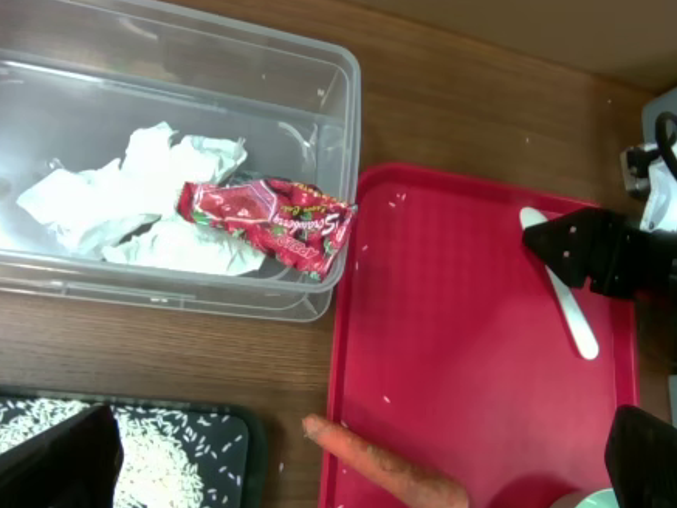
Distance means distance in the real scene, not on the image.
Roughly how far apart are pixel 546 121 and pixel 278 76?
29.8cm

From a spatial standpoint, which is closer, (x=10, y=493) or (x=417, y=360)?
(x=10, y=493)

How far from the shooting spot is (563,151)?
0.525 metres

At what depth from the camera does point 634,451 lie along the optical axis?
8.4 centimetres

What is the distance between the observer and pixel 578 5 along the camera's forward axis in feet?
1.535

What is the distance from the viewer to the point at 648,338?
0.492 metres

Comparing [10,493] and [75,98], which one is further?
[75,98]

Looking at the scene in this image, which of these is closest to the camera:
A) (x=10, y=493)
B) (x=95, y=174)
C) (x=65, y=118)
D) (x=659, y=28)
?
(x=10, y=493)

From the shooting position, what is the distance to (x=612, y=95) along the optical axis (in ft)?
1.837

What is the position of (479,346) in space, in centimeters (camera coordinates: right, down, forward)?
(12.8, 8.4, 44.9)

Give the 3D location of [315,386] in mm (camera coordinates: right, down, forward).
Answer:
(-19, 108, 411)

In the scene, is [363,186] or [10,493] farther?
[363,186]

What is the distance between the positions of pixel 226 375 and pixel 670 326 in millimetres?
446

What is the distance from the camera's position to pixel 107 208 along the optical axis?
14.62 inches

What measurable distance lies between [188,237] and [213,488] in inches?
7.36

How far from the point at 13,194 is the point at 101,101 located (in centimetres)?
10.1

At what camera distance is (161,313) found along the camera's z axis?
39.9cm

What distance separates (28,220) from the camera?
1.287ft

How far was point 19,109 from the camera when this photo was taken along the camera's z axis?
0.409 metres

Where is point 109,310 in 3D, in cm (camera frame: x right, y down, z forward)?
(-17.4, 4.3, 39.2)

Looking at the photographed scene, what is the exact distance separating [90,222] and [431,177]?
0.286 meters

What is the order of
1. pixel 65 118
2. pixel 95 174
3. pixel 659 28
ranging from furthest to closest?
pixel 659 28, pixel 65 118, pixel 95 174

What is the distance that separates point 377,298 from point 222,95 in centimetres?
22.1
